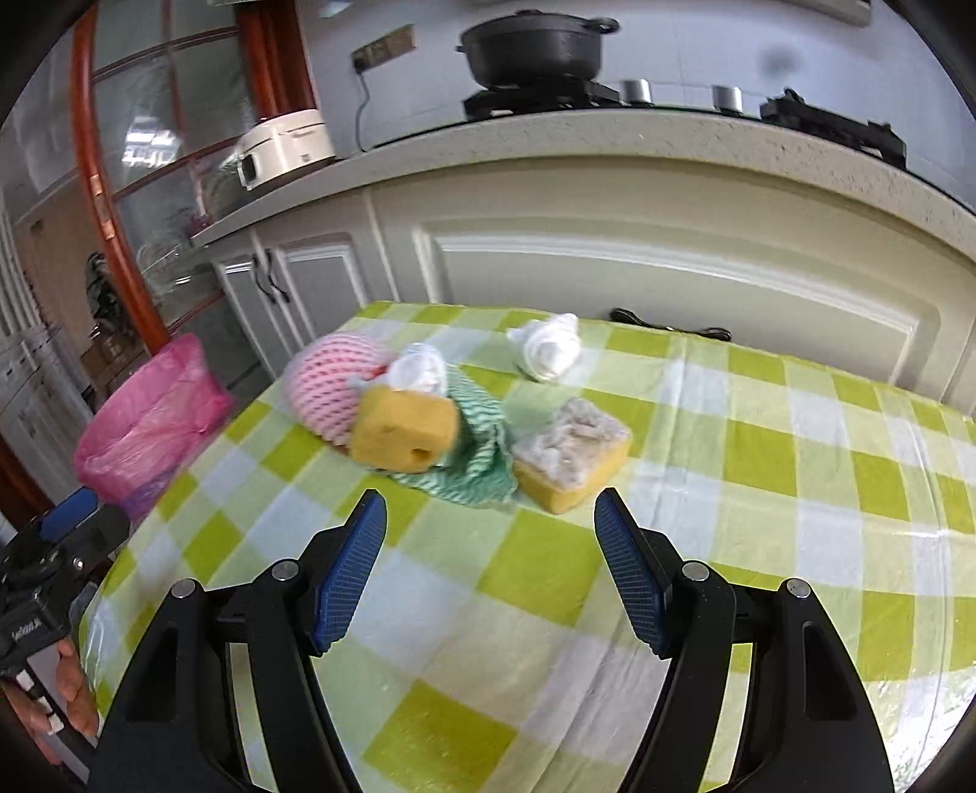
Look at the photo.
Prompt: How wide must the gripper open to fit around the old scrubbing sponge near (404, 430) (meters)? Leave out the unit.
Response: 0.055

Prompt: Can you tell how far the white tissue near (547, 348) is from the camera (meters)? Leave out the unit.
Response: 0.274

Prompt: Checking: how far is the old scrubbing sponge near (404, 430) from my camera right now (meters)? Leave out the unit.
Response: 0.189

